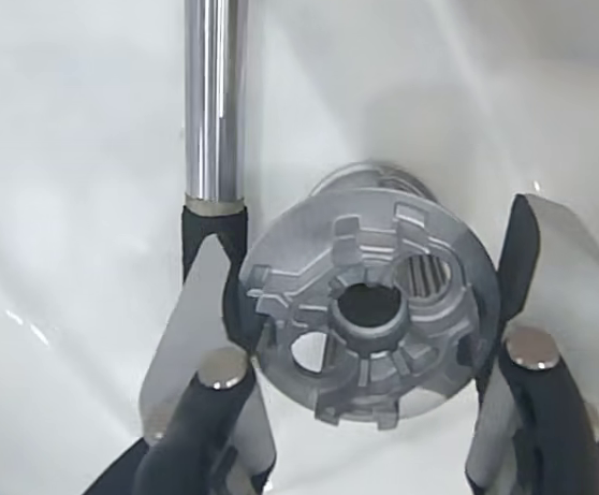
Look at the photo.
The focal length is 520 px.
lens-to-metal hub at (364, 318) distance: 10.2 cm.
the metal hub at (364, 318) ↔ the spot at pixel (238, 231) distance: 7.1 cm.
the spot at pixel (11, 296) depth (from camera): 19.2 cm.
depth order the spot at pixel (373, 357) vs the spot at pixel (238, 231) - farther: The spot at pixel (238, 231).
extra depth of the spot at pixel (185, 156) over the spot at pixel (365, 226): 5.5 cm.
